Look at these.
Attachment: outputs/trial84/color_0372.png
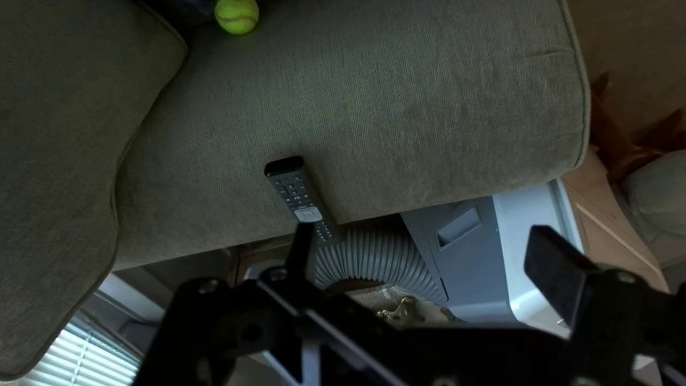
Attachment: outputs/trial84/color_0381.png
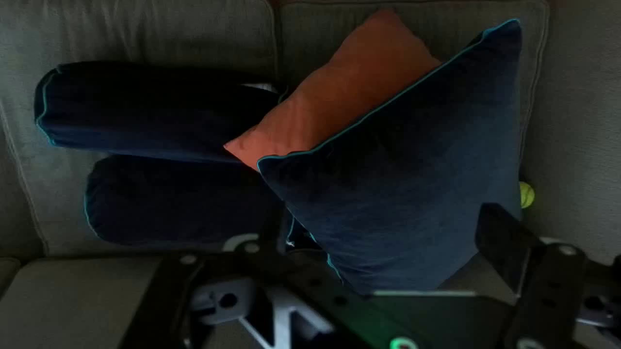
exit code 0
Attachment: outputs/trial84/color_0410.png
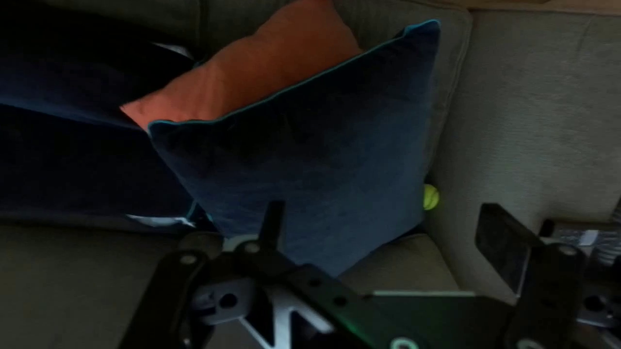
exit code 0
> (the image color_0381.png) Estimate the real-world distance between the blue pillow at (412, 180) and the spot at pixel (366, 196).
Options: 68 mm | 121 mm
68 mm
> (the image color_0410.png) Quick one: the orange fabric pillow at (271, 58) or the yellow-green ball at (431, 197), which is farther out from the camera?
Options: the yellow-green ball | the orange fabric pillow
the yellow-green ball
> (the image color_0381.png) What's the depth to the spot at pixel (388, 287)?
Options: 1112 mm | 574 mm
574 mm
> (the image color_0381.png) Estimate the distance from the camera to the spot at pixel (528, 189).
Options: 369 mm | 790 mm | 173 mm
790 mm
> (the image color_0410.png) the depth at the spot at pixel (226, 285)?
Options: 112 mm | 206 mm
112 mm
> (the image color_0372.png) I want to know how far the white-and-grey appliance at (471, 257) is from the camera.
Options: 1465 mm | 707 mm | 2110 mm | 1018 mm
707 mm
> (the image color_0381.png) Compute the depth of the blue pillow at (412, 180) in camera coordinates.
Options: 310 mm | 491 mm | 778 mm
491 mm
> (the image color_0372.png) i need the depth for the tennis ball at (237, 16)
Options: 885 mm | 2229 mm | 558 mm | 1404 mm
558 mm
